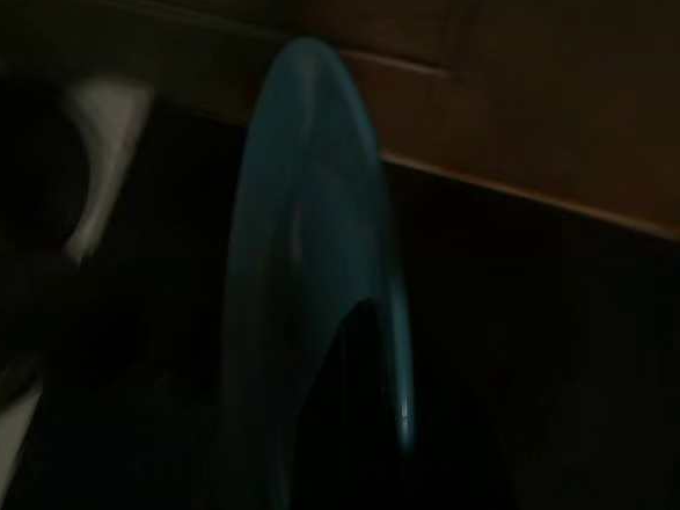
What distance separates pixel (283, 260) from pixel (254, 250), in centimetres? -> 2.4 centimeters
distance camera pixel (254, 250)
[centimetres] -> 20.8 centimeters
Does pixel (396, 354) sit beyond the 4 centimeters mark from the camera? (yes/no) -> Yes
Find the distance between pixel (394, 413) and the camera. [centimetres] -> 7.0 centimeters
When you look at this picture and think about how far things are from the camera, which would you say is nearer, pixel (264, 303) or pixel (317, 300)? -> Pixel (317, 300)
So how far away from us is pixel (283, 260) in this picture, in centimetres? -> 19.0 centimeters
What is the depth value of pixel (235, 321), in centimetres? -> 21.4 centimeters
